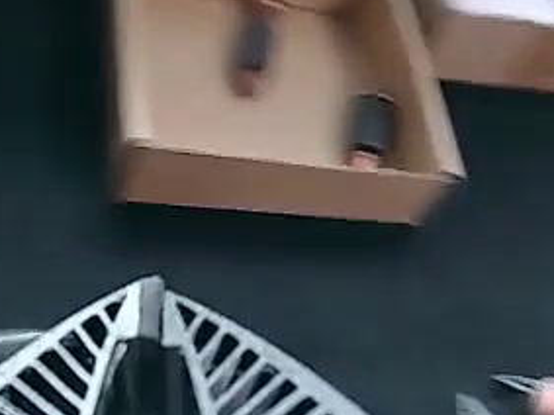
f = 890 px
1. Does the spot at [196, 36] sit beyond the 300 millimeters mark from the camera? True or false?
true
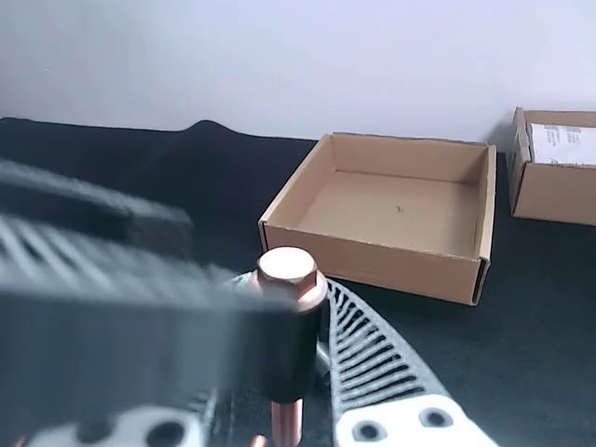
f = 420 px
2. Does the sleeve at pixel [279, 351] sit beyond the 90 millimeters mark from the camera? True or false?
true
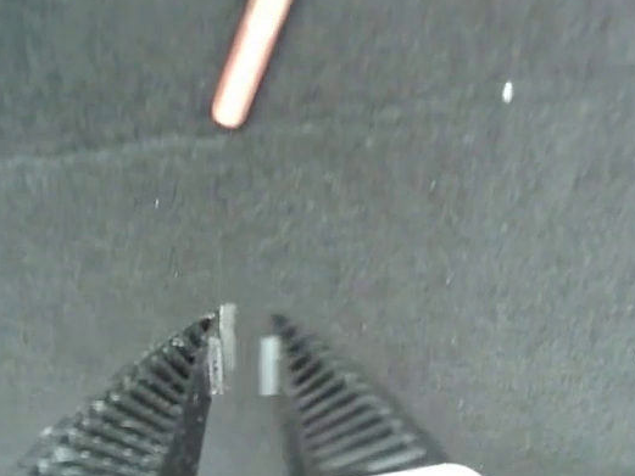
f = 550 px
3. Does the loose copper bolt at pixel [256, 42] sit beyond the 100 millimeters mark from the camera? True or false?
true
